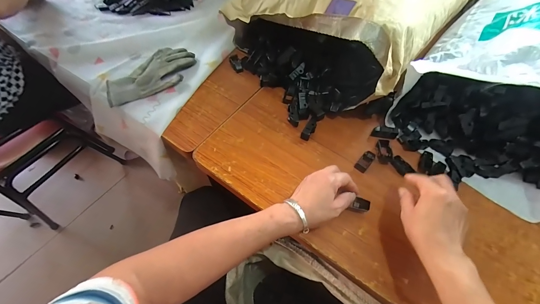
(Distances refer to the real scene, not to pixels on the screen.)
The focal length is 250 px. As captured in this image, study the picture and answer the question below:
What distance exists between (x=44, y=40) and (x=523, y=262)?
1110mm

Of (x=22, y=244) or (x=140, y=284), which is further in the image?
(x=22, y=244)

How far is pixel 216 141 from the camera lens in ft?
1.644

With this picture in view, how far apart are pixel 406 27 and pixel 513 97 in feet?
0.896

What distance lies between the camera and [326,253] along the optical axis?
40.0 cm

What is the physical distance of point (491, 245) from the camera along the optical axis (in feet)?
1.327

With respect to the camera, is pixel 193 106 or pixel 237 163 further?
pixel 193 106

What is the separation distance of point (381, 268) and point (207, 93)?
0.483 m

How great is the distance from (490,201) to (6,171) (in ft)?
4.025

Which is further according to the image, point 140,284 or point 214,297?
point 214,297

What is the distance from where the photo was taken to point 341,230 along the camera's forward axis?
16.43 inches

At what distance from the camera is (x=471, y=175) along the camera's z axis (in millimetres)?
473

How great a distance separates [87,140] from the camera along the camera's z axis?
3.034ft

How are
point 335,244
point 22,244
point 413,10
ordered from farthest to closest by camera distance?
point 22,244, point 413,10, point 335,244

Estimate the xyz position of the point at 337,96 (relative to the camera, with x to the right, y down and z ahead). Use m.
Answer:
(0.143, -0.117, 0.522)

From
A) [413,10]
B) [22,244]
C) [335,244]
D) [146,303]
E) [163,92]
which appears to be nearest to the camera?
[146,303]

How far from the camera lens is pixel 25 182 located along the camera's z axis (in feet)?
2.626

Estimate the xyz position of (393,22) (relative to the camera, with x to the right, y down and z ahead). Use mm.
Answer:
(216, -227, 433)

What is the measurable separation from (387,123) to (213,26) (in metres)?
0.521

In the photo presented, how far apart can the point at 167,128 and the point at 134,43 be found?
11.07 inches

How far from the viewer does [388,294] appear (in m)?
0.370

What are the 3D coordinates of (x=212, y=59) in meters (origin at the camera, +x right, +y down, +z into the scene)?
(-0.143, -0.229, 0.612)

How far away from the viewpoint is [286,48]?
0.576 meters
